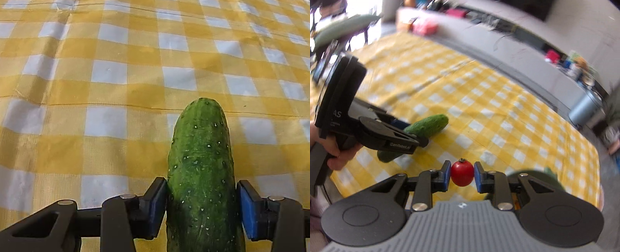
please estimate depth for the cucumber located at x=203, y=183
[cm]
Close to 13.3cm.
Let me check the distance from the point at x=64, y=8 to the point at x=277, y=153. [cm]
It's about 26.6cm.
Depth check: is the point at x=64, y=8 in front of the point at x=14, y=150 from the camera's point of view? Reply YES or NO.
NO
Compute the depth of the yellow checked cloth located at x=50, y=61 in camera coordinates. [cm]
Looks like 23.7cm.
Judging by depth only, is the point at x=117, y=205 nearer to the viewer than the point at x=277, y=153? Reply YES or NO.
YES
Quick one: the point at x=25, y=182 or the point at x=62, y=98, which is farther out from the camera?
The point at x=62, y=98 is further.
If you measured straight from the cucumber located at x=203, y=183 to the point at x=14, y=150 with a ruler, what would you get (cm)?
roughly 12.8cm
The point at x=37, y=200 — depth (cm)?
Depth: 16.2cm.
